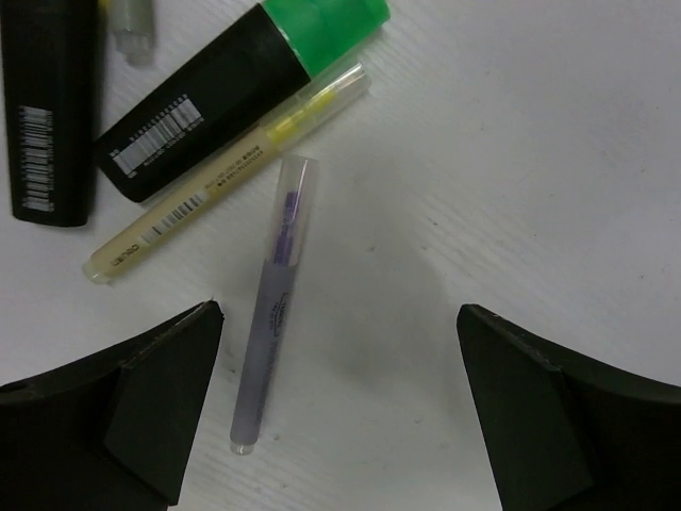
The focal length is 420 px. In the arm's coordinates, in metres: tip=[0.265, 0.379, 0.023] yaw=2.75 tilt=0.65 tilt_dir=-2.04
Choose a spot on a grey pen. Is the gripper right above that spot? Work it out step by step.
Grey pen: pixel (296, 186)
Where the gripper would land: (335, 301)
Offset right in the image ≈ -0.014 m
Offset up in the image ≈ 0.044 m
Image right, in the arm's axes = (cos(yaw), sin(yaw)) = (cos(2.75), sin(2.75)) = (-0.924, 0.382)
Image up, in the arm's axes = (-sin(yaw), cos(yaw)) = (-0.382, -0.924)
Move = offset right × image right + offset up × image up = -0.014 × (-0.924, 0.382) + 0.044 × (-0.382, -0.924) = (-0.004, -0.046) m
New position = tip + move = (0.265, 0.379) + (-0.004, -0.046) = (0.261, 0.333) m
Distance to move = √((-0.004)² + (-0.046)²) = 0.046 m
Lined up (within 0.02 m)? 0.046 ≥ 0.02, so no
